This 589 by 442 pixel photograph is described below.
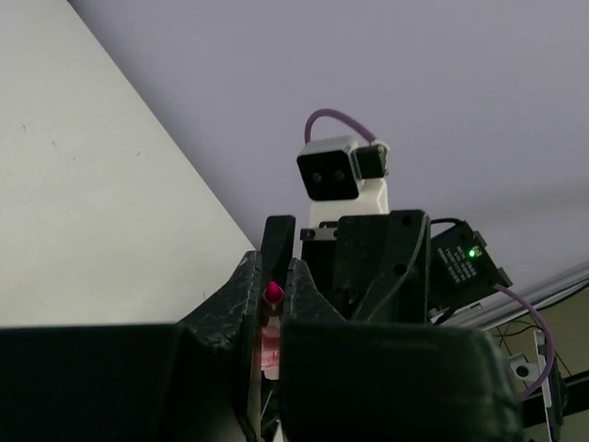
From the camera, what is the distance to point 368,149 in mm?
258

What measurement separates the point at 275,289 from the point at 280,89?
64.0cm

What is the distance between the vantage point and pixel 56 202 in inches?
17.34

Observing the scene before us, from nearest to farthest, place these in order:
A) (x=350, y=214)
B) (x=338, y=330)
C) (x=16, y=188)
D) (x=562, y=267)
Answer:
(x=338, y=330)
(x=350, y=214)
(x=16, y=188)
(x=562, y=267)

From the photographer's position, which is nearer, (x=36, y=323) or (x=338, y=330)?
(x=338, y=330)

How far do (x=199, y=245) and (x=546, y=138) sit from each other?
0.61 m

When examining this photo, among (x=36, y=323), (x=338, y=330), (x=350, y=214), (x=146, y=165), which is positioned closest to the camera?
(x=338, y=330)

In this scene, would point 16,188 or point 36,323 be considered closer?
point 36,323

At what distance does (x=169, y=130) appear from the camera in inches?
30.60

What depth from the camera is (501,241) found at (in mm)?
682

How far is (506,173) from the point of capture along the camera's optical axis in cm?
64.6

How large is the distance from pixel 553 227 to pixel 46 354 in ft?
2.58

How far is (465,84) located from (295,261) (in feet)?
2.02

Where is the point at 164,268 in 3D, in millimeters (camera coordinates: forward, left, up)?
(527, 187, -68)

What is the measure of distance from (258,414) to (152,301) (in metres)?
0.43

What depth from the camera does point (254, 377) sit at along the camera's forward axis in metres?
0.08

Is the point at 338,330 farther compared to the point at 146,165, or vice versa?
the point at 146,165

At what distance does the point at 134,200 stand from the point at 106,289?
16.4cm

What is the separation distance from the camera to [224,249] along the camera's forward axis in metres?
0.68

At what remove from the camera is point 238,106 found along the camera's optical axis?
2.398 ft

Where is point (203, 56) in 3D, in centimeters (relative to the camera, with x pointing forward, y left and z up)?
(71.8, 17.7, 32.0)

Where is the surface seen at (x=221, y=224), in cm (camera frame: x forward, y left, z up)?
(71.5, 14.1, -0.7)

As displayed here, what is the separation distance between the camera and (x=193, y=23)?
70.4 centimetres
